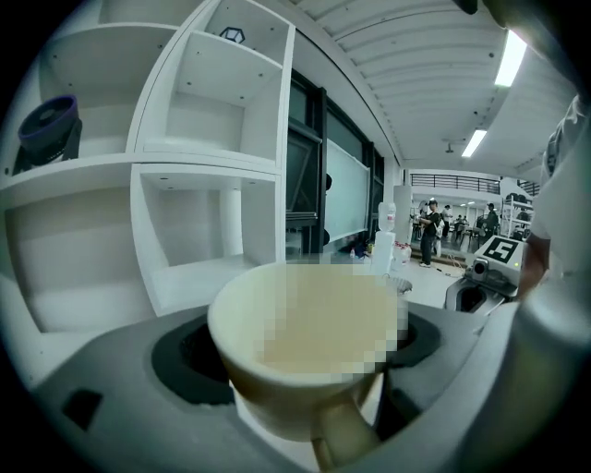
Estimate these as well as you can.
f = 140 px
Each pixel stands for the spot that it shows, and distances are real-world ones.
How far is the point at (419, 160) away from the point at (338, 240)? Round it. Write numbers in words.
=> Thirteen feet.
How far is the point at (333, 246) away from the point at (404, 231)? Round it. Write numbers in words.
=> Seven feet.
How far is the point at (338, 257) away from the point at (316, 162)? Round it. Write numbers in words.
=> Five feet.
